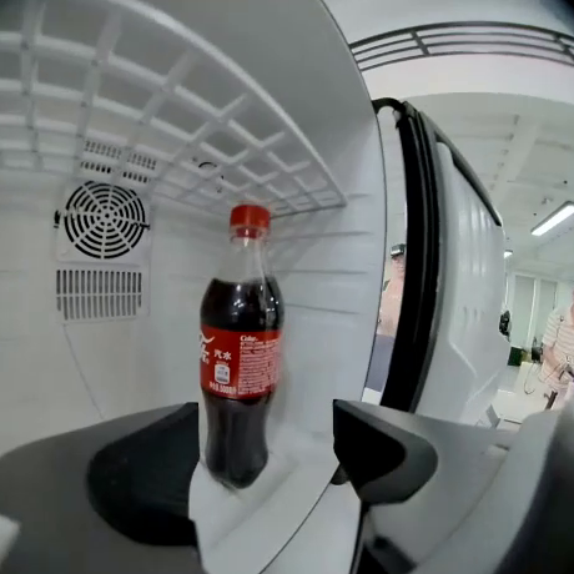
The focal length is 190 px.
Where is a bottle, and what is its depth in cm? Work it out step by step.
Position in the image: (241, 303)
Edges: (199, 344), (278, 348)
Span in the image = sqrt((278 - 199)^2 + (348 - 344)^2) = 79 px
Actual span ≈ 5.3 cm
Distance = focal length * actual span / span in the image = 190 * 5.3 / 79 = 12.7 cm
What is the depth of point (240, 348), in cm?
11.6
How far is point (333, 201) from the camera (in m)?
0.176
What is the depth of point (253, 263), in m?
0.125
